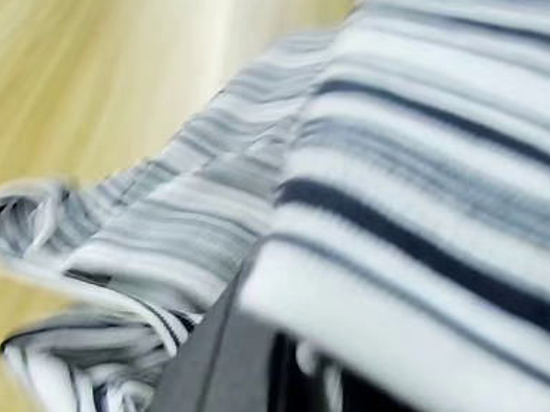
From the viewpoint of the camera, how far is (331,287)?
6.0 centimetres

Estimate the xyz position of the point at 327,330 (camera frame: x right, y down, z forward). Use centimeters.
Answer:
(0.7, 1.7, 5.9)

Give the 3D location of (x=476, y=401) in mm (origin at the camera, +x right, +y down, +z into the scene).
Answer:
(25, 24, 50)

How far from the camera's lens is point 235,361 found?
6.2 centimetres

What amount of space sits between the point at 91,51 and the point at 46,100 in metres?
0.05

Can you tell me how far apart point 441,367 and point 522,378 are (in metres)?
0.01

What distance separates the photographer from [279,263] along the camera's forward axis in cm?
6.5

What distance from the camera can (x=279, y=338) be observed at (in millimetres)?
63

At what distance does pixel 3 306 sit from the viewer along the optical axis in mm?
169

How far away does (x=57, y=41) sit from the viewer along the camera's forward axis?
0.29 meters

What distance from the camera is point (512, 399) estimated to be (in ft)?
0.16

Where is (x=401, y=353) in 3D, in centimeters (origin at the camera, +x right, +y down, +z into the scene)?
(1.7, 1.9, 5.4)

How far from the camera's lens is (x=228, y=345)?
0.211ft

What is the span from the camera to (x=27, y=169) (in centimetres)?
21.6
